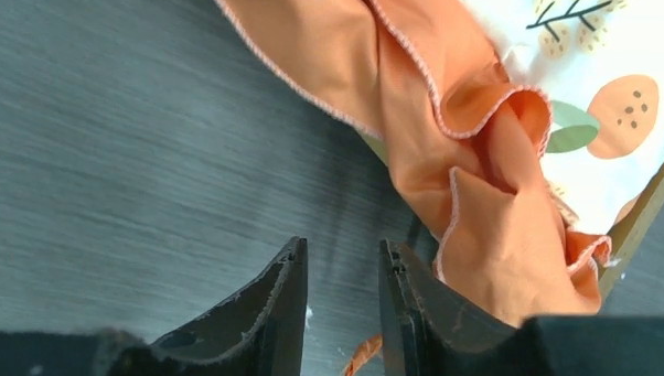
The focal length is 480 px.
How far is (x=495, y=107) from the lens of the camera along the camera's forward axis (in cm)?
17.2

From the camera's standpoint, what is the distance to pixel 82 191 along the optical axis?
224 mm

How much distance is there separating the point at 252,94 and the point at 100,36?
0.074 metres

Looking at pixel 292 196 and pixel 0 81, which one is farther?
pixel 292 196

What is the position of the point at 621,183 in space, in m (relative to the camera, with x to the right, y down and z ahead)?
(0.126, -0.002, 0.199)

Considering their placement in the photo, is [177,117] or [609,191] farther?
[177,117]

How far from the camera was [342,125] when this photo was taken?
0.276 meters

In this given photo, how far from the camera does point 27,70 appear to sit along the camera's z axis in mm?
216

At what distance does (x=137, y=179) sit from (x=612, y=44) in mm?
213

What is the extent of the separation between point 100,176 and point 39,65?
0.055m

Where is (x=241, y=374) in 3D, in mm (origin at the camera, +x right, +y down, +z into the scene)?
(-14, 29, 76)

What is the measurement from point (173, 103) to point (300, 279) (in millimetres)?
134

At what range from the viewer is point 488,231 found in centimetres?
15.1

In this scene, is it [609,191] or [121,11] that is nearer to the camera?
[609,191]

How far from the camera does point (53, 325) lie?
22.0 cm

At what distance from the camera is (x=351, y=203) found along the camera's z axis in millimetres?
279

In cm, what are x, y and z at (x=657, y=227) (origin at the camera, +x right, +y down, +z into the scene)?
(28.5, 3.5, 39.8)

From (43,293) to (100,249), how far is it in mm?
30

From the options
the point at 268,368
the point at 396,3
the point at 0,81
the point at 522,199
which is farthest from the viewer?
the point at 0,81

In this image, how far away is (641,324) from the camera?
0.110 ft

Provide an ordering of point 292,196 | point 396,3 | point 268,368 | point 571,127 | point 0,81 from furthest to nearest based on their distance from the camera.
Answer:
point 292,196 → point 0,81 → point 571,127 → point 396,3 → point 268,368

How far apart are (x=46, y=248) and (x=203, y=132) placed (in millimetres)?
88

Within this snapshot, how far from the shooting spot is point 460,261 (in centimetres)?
16.3
